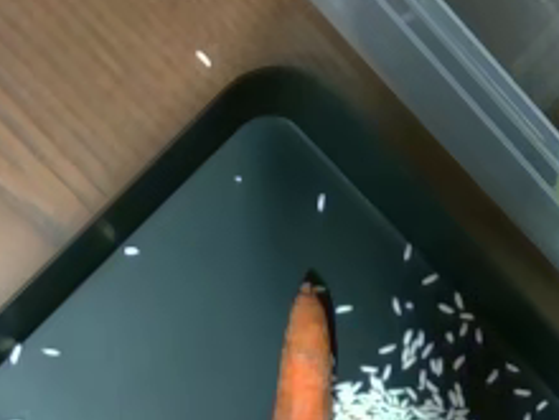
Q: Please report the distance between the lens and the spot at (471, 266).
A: 12 inches from the camera.
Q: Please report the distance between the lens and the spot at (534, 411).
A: 13 inches from the camera.
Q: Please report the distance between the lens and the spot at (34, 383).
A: 12 inches from the camera.
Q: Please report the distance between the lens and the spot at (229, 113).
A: 12 inches from the camera.
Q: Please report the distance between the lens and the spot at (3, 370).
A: 12 inches from the camera.
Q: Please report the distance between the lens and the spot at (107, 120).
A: 12 inches from the camera.
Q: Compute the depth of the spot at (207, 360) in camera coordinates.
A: Approximately 12 inches.
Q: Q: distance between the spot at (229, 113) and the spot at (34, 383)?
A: Around 5 inches.
